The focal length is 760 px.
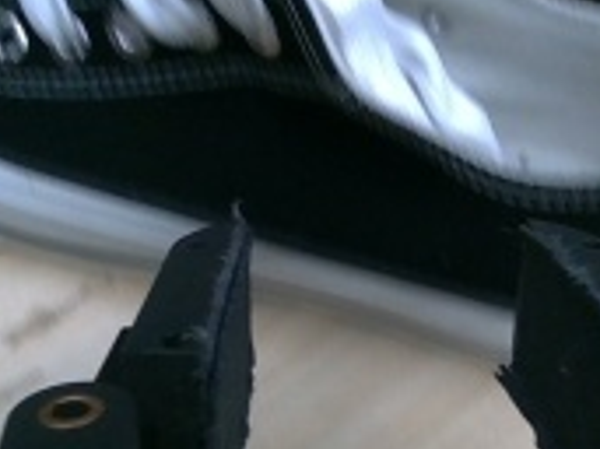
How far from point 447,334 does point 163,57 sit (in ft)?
0.300

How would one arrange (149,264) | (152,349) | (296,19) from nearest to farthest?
1. (152,349)
2. (296,19)
3. (149,264)

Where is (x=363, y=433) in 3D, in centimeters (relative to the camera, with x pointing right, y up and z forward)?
(1.5, -4.9, 17.7)

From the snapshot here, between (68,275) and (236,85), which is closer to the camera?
(236,85)

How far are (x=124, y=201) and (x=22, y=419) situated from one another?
0.360ft

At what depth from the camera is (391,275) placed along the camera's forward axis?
0.171 meters

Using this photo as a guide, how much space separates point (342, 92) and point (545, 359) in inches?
3.32

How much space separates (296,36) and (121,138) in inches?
1.81

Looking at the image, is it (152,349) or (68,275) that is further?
(68,275)

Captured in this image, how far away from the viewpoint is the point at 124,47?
0.170 meters

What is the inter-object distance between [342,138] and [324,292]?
3.8 centimetres

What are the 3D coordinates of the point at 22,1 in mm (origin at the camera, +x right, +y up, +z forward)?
(-62, 50, 172)

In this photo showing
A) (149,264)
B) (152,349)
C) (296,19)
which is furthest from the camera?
(149,264)

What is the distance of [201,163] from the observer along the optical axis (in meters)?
0.172

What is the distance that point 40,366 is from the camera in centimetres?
18.1

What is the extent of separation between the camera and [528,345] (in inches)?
3.82

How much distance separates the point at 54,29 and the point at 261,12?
0.154 feet

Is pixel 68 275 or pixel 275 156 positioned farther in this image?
pixel 68 275

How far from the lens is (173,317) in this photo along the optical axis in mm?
80

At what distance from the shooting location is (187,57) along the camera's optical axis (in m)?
0.168

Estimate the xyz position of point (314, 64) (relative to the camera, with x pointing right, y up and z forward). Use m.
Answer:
(0.003, 0.034, 0.161)

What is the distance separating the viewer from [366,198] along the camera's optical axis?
0.547ft

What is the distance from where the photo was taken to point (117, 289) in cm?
19.1
